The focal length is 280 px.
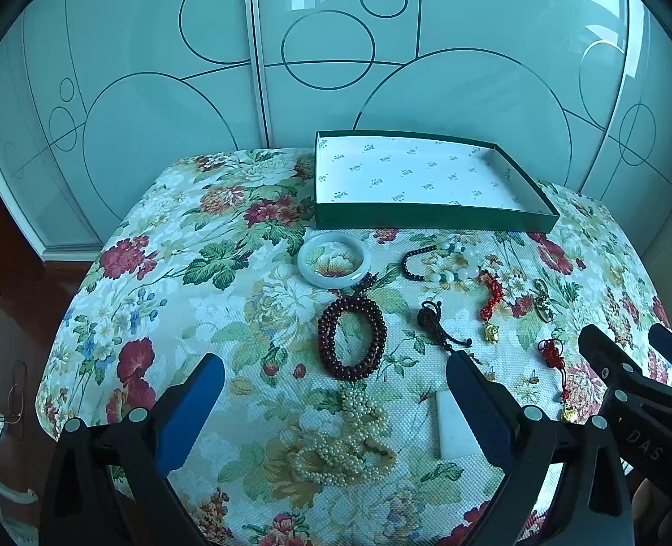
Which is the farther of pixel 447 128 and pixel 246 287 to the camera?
pixel 447 128

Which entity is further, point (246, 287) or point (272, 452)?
point (246, 287)

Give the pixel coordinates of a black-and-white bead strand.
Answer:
(440, 266)

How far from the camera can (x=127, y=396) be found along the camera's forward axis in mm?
174

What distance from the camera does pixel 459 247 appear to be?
0.898ft

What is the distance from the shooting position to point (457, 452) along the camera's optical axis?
0.15m

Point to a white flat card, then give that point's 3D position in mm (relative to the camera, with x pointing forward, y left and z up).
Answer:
(456, 427), at (162, -87, -111)

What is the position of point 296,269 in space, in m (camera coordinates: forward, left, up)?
(0.263, 0.038, 0.003)

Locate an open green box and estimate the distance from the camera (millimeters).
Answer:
[427,216], 285 millimeters

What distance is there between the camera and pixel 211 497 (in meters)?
0.13

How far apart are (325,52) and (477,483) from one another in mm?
556

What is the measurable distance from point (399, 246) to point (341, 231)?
6.5 centimetres

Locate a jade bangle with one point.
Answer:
[334, 265]

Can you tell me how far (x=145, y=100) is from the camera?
37.5 centimetres

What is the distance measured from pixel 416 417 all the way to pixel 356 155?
37.8 centimetres

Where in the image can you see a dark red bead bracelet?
(353, 338)

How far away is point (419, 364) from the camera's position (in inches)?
7.88

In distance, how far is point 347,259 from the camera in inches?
10.66

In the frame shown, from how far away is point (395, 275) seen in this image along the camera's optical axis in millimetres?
258

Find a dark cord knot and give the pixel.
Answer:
(435, 324)

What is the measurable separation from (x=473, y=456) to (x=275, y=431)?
0.15 m

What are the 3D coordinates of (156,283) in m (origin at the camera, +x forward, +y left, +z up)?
(0.254, 0.196, -0.010)
